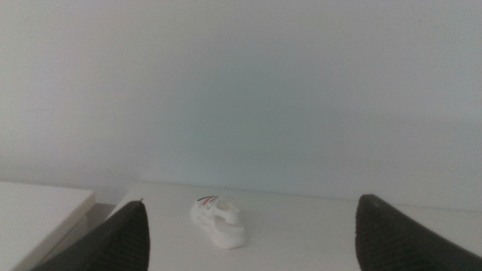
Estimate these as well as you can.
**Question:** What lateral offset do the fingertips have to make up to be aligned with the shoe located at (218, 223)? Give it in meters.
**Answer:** left by 0.038 meters

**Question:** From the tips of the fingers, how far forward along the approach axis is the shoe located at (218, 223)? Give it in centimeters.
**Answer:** 33.0 centimeters

